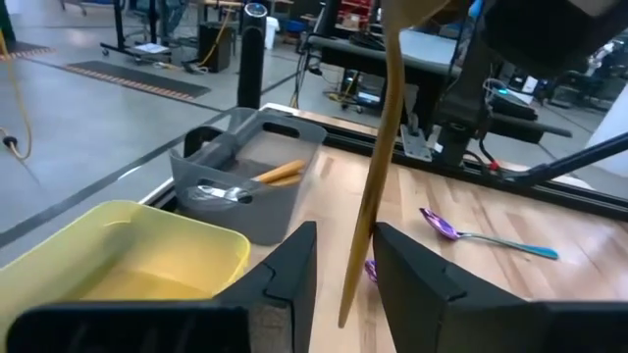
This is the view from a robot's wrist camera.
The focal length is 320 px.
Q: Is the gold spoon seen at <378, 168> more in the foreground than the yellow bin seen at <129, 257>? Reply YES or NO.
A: YES
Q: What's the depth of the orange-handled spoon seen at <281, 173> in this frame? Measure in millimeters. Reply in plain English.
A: The orange-handled spoon seen at <281, 173> lies at roughly 434 millimeters from the camera.
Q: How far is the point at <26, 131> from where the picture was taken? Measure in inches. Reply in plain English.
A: In camera coordinates, the point at <26, 131> has a depth of 79.2 inches.
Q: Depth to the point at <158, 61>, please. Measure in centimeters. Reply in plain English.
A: The estimated depth of the point at <158, 61> from the camera is 378.1 centimeters.
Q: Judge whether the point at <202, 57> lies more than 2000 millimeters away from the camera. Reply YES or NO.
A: YES
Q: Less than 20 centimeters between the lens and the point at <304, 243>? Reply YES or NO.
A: YES
